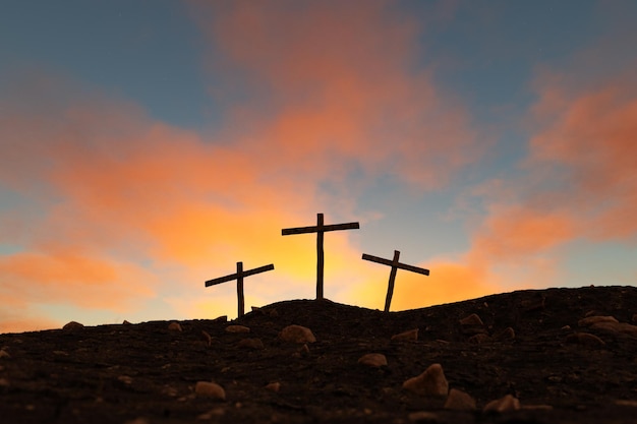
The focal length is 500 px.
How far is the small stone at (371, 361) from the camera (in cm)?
598.8
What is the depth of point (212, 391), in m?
4.53
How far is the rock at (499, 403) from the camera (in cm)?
391.2
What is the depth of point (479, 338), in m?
8.51
